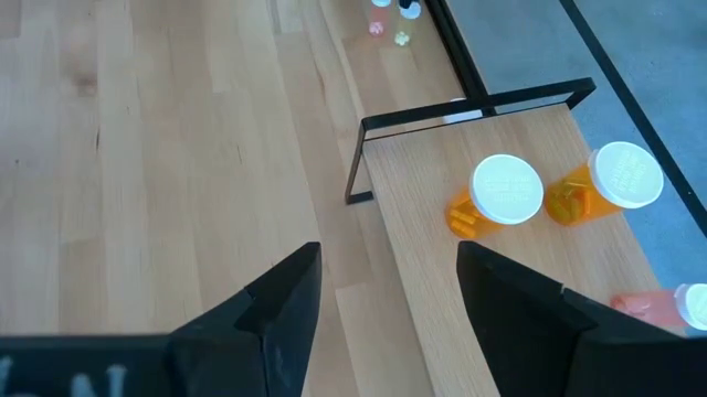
> A hand sweeping in sideways from the left side of the frame would come level with which one first, the yellowish bottle seen at column 499, row 202 or the pink bottle seen at column 666, row 308?
the yellowish bottle
> To approach the yellowish bottle seen at column 499, row 202, should a gripper at the image's centre head left or right in the picture?
right
> If a scanner read this picture from top to bottom, which of the pink bottle seen at column 666, row 308 or the yellowish bottle seen at column 499, row 202 would get scanned first?
the yellowish bottle
> If a curtain were drawn across the photo starting from the left edge, would the pink bottle seen at column 666, row 308 be hidden before the centre is?
no
